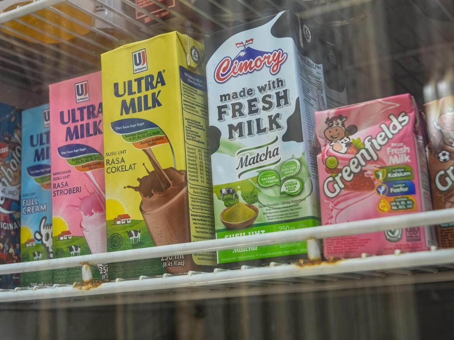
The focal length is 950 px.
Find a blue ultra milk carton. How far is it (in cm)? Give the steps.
Location: (36, 193)
Opposite edges: (36, 107), (36, 284)
Size in pixels = 284 − 107 = 177 px
Real size ≈ 11.7 cm
Depth = focal length × real size / size in pixels = 950 × 11.7 / 177 = 62.8 cm
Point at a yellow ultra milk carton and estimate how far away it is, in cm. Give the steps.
Location: (156, 153)
Opposite edges: (154, 37), (160, 272)
Size in pixels = √((160 − 154)² + (272 − 37)²) = 235 px
Real size ≈ 13.6 cm
Depth = focal length × real size / size in pixels = 950 × 13.6 / 235 = 55.0 cm
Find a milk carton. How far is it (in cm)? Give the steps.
Location: (266, 130)
Opposite edges: (257, 263), (276, 15)
Size in pixels = √((276 − 257)² + (263 − 15)²) = 249 px
Real size ≈ 13.7 cm
Depth = focal length × real size / size in pixels = 950 × 13.7 / 249 = 52.3 cm
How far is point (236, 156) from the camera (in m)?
0.528
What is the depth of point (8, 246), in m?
0.626
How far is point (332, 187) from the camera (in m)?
0.491
